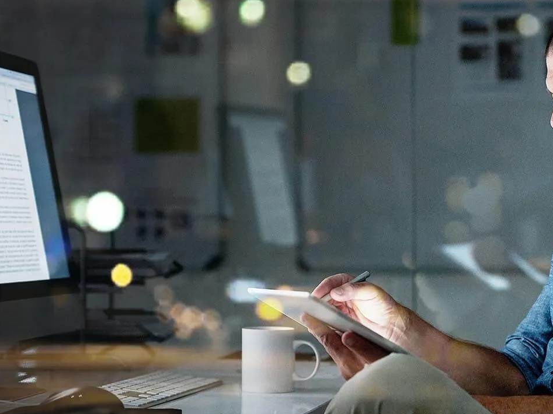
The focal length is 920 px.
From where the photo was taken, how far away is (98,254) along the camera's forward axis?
6.83 ft

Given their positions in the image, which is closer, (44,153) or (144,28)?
(44,153)

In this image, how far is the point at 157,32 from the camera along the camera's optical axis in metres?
2.48

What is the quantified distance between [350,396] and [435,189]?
1.38 meters

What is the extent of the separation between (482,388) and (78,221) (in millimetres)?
1293

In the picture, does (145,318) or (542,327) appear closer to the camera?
(542,327)

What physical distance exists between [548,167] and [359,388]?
1.44 meters

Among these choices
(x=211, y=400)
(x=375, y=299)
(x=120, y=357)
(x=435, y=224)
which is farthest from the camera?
(x=435, y=224)

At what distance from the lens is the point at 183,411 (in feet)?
3.82

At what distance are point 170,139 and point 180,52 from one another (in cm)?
23

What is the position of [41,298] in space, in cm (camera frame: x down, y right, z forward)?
(15, -39, 156)

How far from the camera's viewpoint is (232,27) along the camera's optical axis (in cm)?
243

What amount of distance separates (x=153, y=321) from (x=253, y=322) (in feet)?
0.92

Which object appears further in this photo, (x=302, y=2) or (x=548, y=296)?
(x=302, y=2)

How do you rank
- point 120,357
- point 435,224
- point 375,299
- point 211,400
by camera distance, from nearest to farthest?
point 211,400 → point 375,299 → point 120,357 → point 435,224

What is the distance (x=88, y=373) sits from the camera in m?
1.65

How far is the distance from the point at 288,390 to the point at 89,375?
42cm

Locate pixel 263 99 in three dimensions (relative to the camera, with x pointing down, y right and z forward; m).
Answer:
(-0.28, -0.03, 2.41)

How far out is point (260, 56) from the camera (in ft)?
7.94

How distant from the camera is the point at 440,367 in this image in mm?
1586

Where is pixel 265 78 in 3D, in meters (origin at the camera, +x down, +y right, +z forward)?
(-0.34, -0.03, 2.42)

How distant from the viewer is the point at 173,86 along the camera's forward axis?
246 centimetres

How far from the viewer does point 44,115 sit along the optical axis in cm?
167
